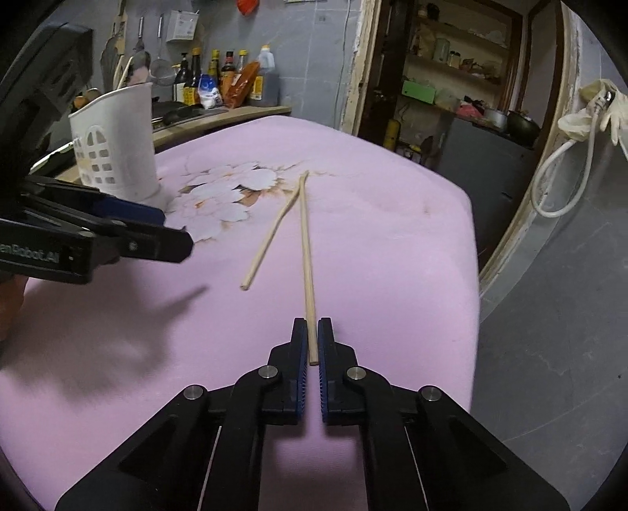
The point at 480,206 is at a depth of ninety-six centimetres.
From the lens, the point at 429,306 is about fifteen centimetres away.
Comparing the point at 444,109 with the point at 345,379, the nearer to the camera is the point at 345,379.
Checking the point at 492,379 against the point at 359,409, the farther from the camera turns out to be the point at 492,379.
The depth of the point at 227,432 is five centimetres.
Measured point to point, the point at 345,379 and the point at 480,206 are one hundred twenty-five centimetres apart.
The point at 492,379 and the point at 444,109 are one hundred eighty-four centimetres apart.
